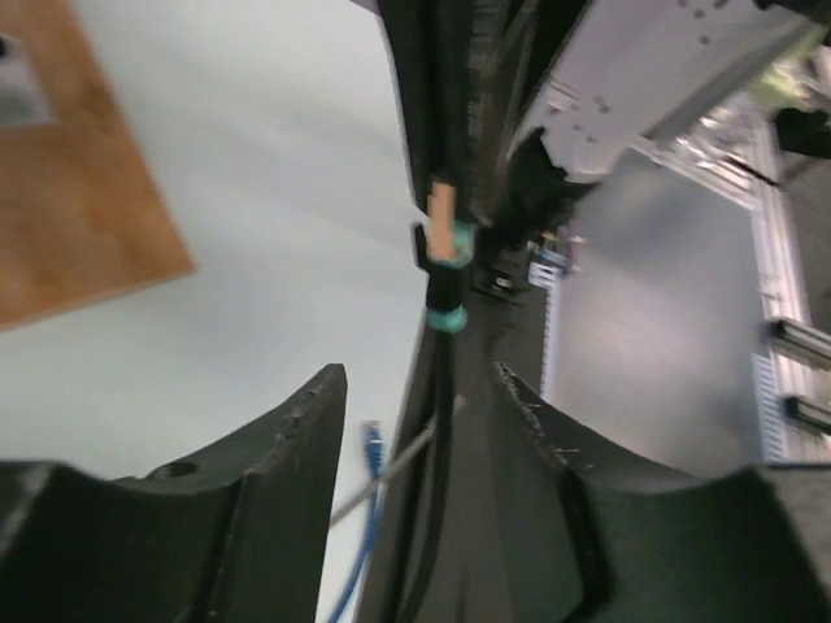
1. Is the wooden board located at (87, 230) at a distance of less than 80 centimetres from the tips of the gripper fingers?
yep
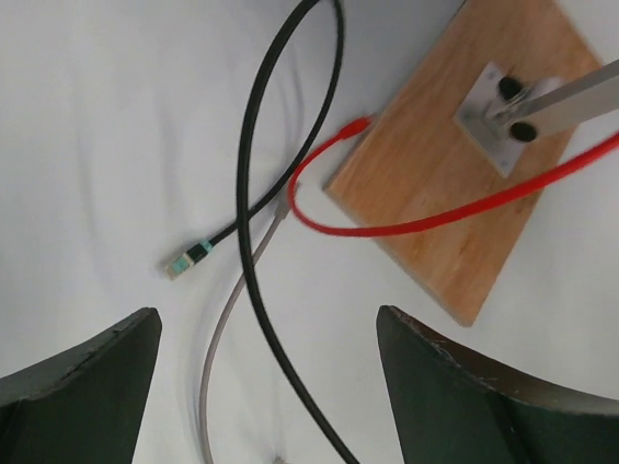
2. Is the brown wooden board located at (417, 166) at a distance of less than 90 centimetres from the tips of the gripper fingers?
yep
